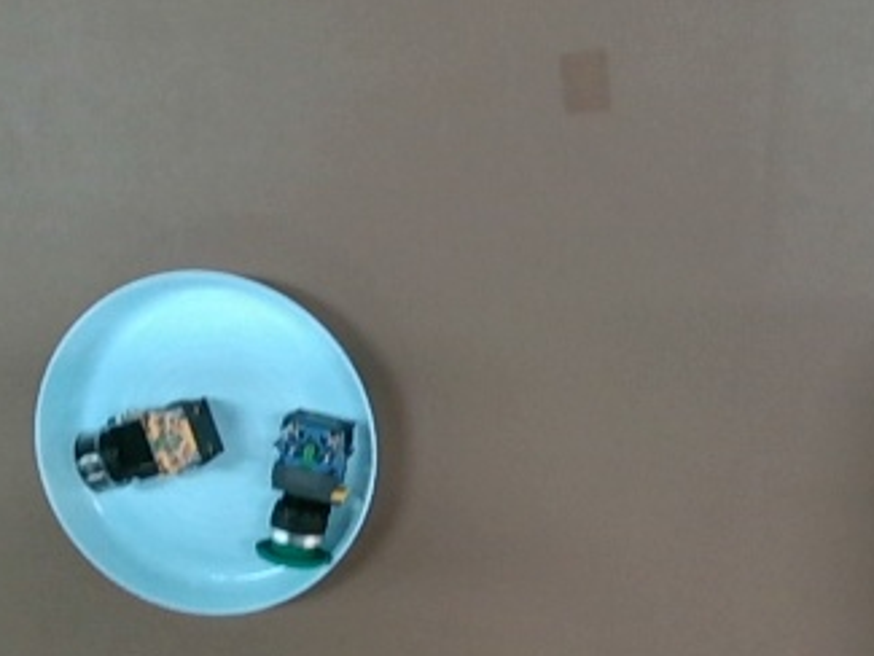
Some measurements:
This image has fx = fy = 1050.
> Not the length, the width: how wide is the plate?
18 centimeters
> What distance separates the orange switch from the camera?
54 centimeters
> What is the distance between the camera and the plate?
55 centimeters
